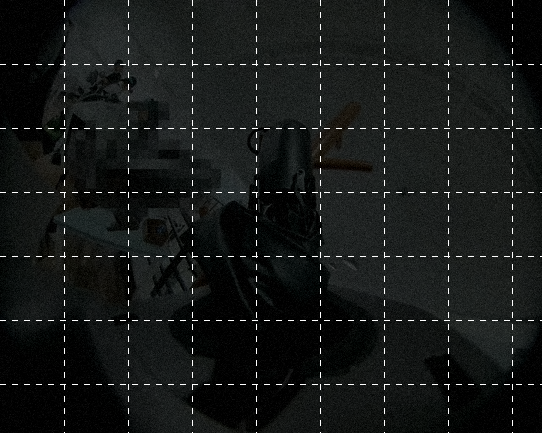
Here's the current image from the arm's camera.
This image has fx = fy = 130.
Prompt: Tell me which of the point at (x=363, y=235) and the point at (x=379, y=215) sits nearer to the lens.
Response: point at (x=379, y=215)

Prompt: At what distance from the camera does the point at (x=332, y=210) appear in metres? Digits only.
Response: 4.29

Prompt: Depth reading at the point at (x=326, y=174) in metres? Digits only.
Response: 3.14

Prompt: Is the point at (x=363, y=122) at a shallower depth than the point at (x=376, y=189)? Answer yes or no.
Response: Yes

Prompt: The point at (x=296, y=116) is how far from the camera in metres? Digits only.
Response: 2.30

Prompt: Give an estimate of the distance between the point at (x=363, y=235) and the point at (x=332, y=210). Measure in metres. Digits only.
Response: 1.30

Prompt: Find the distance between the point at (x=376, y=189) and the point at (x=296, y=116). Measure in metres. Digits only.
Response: 2.29

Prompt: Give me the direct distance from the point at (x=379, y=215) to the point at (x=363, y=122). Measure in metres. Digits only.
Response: 2.28

